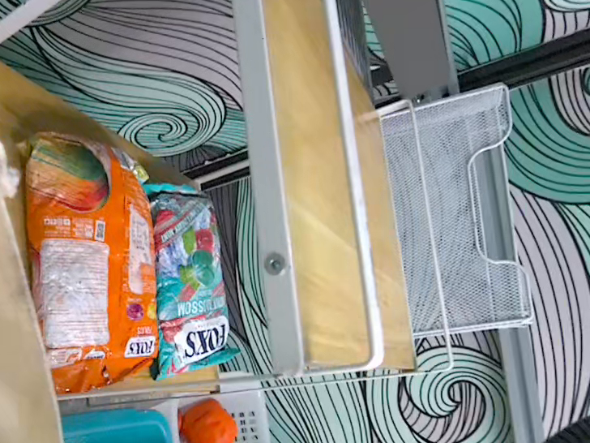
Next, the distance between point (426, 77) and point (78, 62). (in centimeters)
That's roughly 37.3 centimetres.

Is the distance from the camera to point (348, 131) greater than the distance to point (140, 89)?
No.

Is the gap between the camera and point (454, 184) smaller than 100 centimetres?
Yes.

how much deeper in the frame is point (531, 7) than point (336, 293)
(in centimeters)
by 52.9 centimetres

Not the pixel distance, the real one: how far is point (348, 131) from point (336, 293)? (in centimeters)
Best guess: 5.8 centimetres.

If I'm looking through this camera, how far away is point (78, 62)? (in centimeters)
That's 62.9 centimetres.

